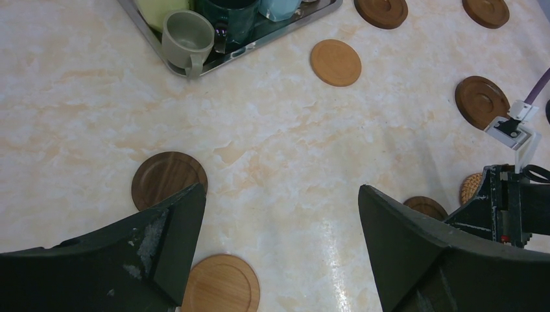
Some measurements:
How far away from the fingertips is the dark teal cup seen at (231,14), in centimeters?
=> Something like 30.2 centimeters.
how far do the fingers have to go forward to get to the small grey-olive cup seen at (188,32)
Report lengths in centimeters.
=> About 29.8 centimeters along the axis.
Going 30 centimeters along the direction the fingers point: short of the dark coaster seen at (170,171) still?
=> No
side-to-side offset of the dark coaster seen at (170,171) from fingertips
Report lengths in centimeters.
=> Looks like 13.7 centimeters to the left.
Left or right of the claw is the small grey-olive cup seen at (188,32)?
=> Left!
